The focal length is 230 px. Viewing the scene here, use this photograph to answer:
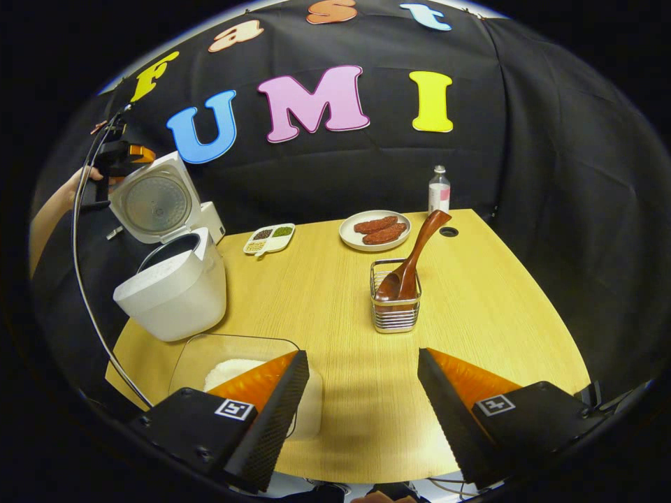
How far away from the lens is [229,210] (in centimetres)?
83.8

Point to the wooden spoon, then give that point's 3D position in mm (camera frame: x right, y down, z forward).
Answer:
[414,251], at (122, 0, 337)

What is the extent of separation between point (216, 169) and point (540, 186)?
4.169ft

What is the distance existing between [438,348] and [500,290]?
0.211 metres

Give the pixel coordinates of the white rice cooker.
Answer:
(170,297)

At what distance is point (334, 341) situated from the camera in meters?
0.367

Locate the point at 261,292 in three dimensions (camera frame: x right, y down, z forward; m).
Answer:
(-0.180, 0.109, 0.509)

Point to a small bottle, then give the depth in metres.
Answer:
[438, 189], 0.557 metres

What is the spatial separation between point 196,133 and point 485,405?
1006 millimetres

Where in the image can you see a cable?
(82,292)

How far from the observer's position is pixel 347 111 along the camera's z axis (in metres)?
0.623

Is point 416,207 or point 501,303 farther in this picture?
point 416,207

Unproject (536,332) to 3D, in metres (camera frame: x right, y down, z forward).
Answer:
(0.374, 0.174, 0.263)

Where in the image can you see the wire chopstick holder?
(394, 311)

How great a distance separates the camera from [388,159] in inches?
29.40

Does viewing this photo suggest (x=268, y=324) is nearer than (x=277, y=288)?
Yes

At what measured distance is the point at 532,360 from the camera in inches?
8.72

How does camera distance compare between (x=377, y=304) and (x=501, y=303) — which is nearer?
(x=377, y=304)

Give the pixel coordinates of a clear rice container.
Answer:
[240, 367]

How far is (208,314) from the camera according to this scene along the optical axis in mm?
370

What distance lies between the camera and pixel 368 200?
0.846 metres

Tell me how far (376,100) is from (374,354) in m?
0.834

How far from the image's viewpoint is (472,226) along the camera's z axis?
0.594 metres
